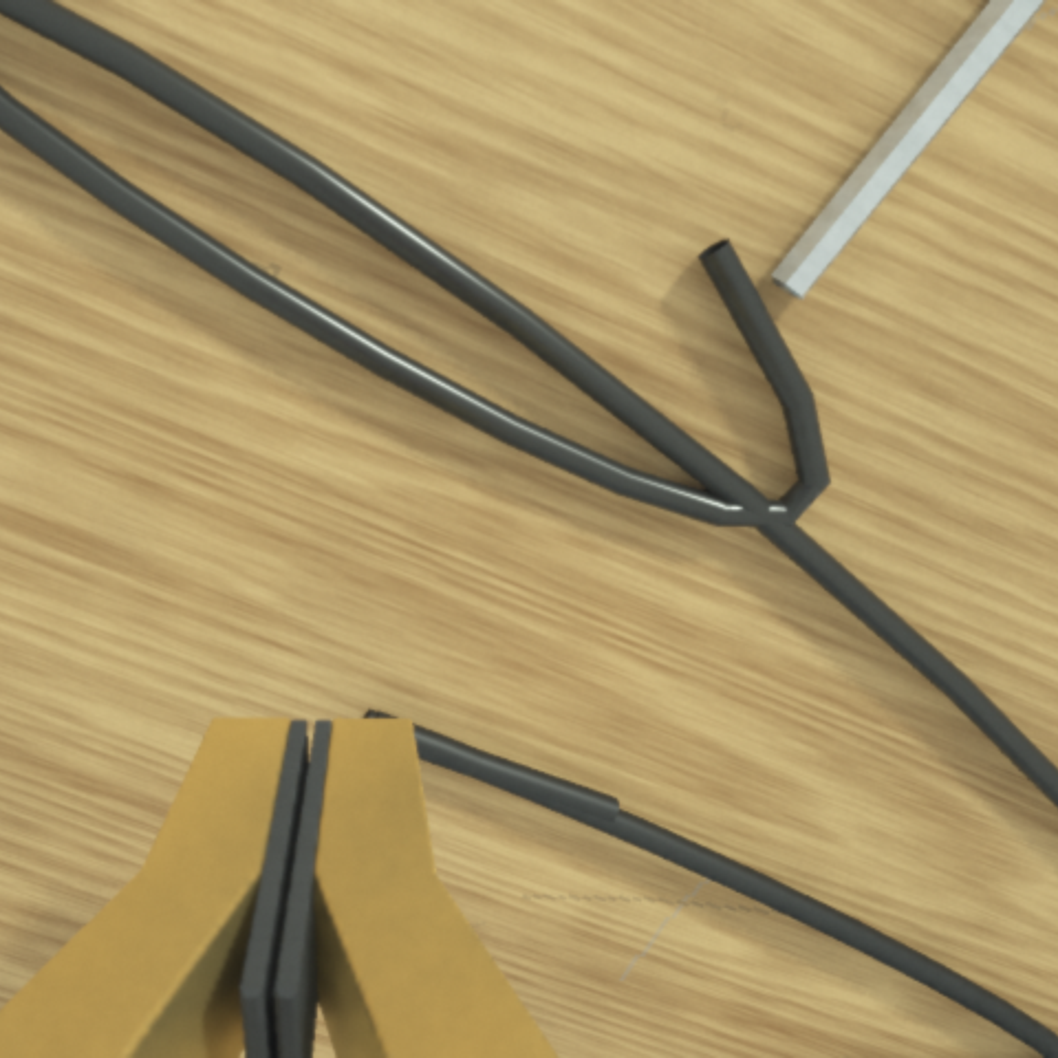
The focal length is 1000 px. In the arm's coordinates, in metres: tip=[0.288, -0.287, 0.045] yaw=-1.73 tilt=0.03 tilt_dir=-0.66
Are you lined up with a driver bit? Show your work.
Driver bit: pixel (904, 142)
Where the gripper would land: (327, 671)
Error right in the image ≈ 0.063 m
Error up in the image ≈ 0.066 m
Image right, in the arm's axes = (cos(yaw), sin(yaw)) = (cos(-1.73), sin(-1.73)) = (-0.159, -0.987)
Image up, in the arm's axes = (-sin(yaw), cos(yaw)) = (0.987, -0.159)
Move = error right × image right + error up × image up = 0.063 × (-0.159, -0.987) + 0.066 × (0.987, -0.159) = (0.055, -0.073) m
Target = tip + move = (0.288, -0.287) + (0.055, -0.073) = (0.343, -0.360) m
Distance to move = √(0.055² + (-0.073)²) = 0.091 m
Lined up (within 0.02 m)? 0.091 ≥ 0.02, so no
